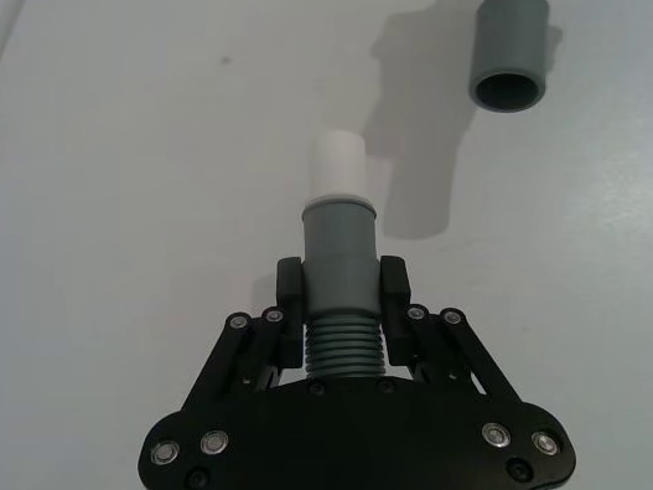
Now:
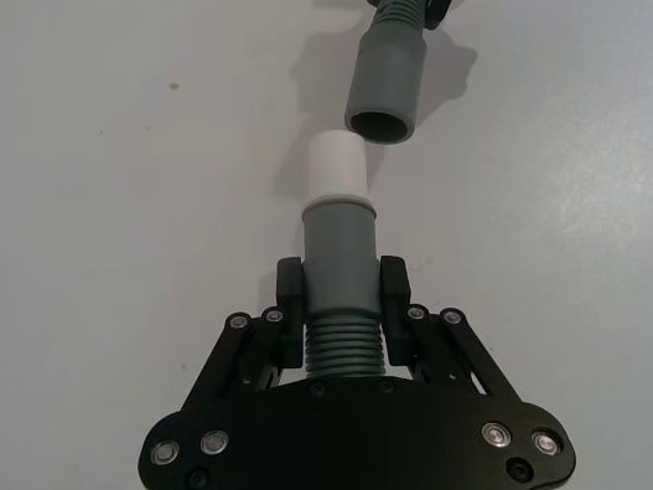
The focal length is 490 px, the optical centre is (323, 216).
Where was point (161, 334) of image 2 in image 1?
[210, 290]
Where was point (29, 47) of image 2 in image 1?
[99, 13]
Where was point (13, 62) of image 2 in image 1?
[83, 26]
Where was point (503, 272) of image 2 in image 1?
[548, 259]
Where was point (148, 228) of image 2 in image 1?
[202, 191]
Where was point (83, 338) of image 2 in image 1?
[136, 288]
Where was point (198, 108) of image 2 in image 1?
[258, 80]
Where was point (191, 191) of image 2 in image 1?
[246, 159]
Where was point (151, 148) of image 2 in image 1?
[210, 115]
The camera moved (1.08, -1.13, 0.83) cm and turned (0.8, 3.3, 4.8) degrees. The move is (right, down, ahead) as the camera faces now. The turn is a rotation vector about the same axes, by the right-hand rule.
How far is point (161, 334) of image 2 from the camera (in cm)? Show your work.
Match in image 1: (210, 290)
Lens distortion: small
With the camera's turn undone = (210, 290) rotated by (-0.8, -3.3, -4.8) degrees = (187, 309)
Shift in x = 187 - 161 = 26 px
Pixels from centre = 187 - 323 = -136 px
Depth = (focal length · move right - pixels from centre · move ahead) / shift = (490 · 1.08 - (-136) · 0.83) / 26 = (529.2 - (-112.88)) / 26 = 642.08 / 26 = 24.7 cm
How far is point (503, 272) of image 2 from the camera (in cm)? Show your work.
Match in image 1: (548, 259)
Lens distortion: small
With the camera's turn undone = (548, 259) rotated by (-0.8, -3.3, -4.8) degrees = (518, 247)
Shift in y = 247 - 272 = -25 px
Pixels from centre = 247 - 216 = 31 px
Depth = (focal length · move down - pixels from centre · move ahead) / shift = (490 · (-1.13) - 31 · 0.83) / (-25) = (-553.7 - 25.73) / (-25) = -579.43 / (-25) = 23.2 cm
